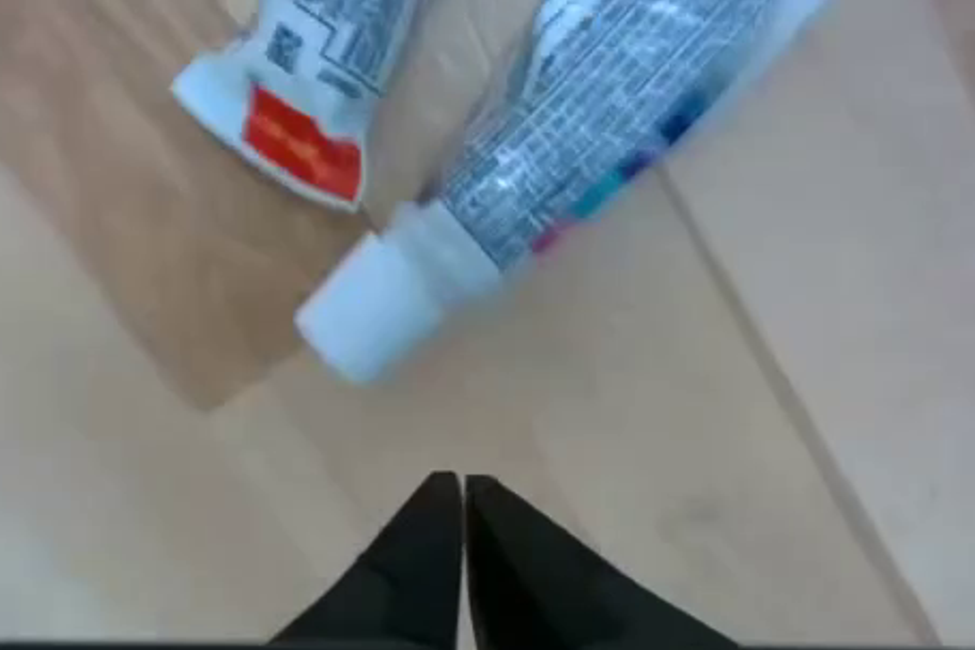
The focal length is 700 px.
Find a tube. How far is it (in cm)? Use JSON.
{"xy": [636, 60], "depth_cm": 9.2}
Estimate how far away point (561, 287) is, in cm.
11.6
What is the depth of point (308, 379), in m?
0.123
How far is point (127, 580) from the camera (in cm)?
13.6
